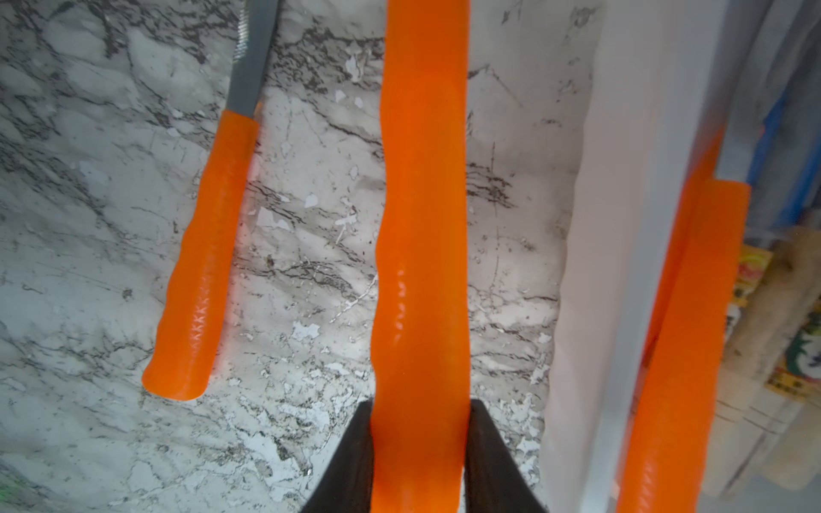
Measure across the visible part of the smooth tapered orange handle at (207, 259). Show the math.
Physical span ≈ 14.3 cm
Endpoints: (170, 398), (247, 117)
Apparent span = √((247 − 170)² + (398 − 117)²) = 291 px
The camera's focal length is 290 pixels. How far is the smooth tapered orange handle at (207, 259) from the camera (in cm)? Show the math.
Distance = focal length × physical span ÷ apparent span = 290 × 14.3 ÷ 291 = 14.3 cm
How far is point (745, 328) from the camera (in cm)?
12.7
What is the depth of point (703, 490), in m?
0.147
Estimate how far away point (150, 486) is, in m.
0.201
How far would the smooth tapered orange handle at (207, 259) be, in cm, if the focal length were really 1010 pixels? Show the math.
Distance = focal length × physical span ÷ apparent span = 1010 × 14.3 ÷ 291 = 49.6 cm
